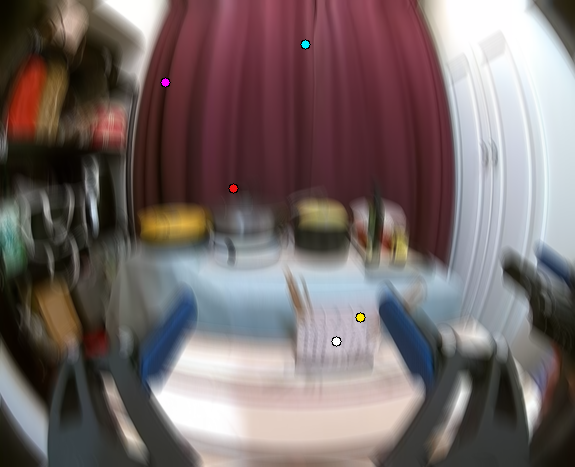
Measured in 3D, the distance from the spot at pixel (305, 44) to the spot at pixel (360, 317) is 1254 mm.
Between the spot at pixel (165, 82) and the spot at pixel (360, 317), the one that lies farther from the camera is the spot at pixel (165, 82).
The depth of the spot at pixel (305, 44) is 858 mm.
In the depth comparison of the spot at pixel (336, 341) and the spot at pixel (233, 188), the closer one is the spot at pixel (336, 341).
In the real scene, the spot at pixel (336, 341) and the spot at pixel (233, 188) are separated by 932 mm, point to point.
